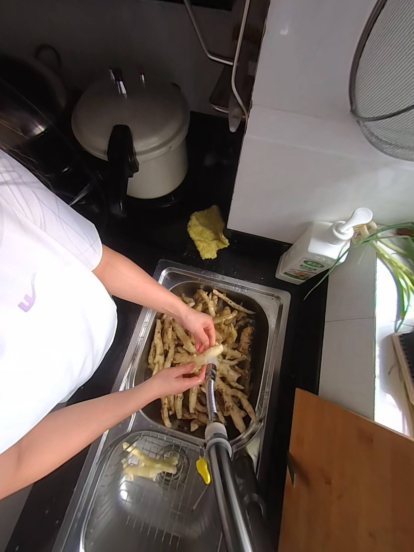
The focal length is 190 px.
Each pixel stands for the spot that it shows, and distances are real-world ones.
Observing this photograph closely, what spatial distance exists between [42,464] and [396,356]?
0.570m

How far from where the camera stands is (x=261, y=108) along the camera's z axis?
0.808ft

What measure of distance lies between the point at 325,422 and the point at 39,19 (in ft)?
4.350

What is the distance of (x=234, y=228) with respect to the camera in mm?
518

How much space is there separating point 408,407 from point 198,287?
1.698ft

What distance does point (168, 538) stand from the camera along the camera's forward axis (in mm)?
492

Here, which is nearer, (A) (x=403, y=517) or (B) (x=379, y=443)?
(A) (x=403, y=517)

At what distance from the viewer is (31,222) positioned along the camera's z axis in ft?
0.654

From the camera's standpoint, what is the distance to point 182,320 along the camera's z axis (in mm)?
431

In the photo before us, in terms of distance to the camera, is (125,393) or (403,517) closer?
(403,517)

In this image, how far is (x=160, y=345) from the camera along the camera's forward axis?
0.557 m

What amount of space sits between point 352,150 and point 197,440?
2.168ft

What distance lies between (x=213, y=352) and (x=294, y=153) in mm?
424

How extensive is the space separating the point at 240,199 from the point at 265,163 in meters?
0.101

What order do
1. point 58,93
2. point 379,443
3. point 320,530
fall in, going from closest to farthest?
1. point 379,443
2. point 320,530
3. point 58,93

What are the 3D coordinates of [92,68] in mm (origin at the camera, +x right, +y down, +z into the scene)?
(-407, -734, 661)

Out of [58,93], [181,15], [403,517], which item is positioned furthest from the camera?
[58,93]

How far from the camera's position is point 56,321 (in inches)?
10.34

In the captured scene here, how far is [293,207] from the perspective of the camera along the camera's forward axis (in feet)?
1.281

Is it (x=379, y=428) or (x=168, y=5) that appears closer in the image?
(x=379, y=428)

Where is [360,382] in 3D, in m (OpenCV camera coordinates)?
(0.302, 0.210, 0.366)

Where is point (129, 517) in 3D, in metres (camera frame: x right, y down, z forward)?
(-0.207, 0.646, 0.500)

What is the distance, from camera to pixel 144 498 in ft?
1.717
